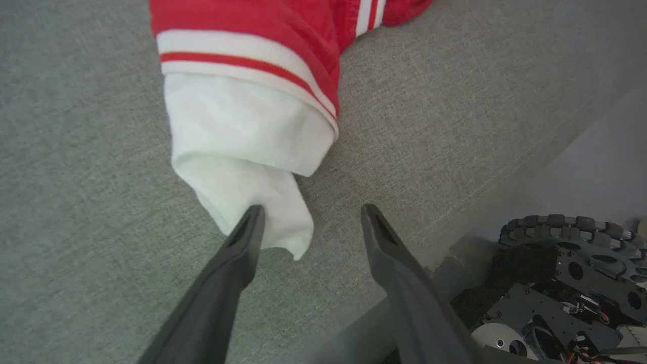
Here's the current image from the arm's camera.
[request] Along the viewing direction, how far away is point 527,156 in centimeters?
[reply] 17.7 cm.
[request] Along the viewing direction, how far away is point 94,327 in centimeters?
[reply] 10.6 cm.
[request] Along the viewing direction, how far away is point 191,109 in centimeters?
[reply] 9.7 cm.
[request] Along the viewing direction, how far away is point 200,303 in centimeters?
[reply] 6.1 cm.
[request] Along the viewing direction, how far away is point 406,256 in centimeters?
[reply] 7.7 cm.
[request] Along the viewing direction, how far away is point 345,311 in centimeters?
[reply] 13.8 cm.
